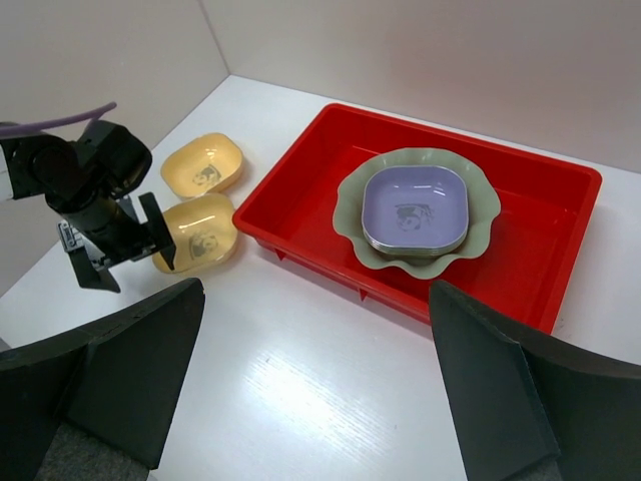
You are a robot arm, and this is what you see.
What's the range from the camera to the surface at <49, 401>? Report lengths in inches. roughly 2.7 inches
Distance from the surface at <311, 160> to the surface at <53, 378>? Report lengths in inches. roughly 24.7 inches
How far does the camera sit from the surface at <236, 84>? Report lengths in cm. roughly 91.5 centimeters
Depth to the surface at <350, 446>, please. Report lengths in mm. roughly 453 millimeters
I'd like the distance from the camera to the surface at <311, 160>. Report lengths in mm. roughly 677 millimeters
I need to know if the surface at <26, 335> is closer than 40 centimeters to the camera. no
